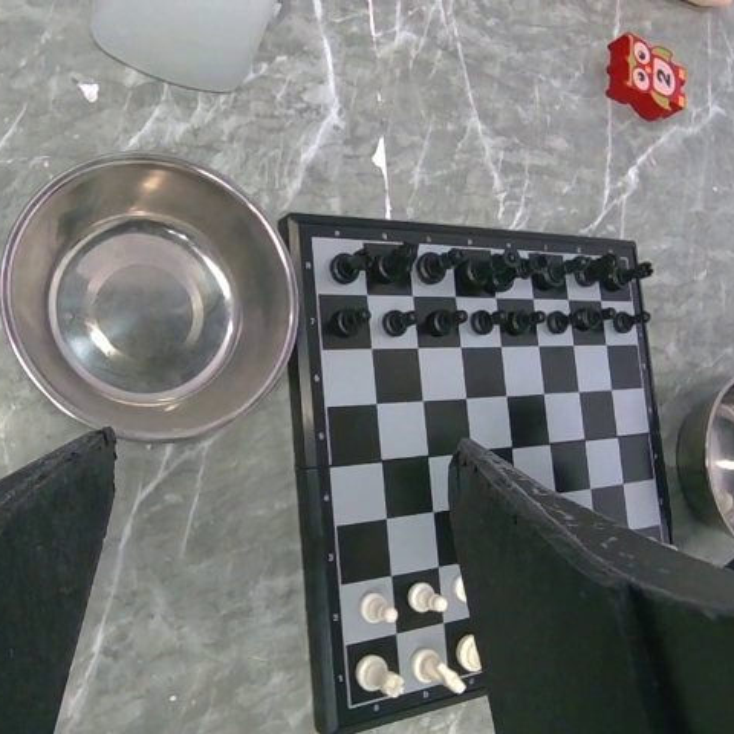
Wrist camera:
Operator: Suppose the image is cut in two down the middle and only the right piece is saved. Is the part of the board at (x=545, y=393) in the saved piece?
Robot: yes
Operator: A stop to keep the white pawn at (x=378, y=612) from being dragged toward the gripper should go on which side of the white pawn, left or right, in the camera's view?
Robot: left
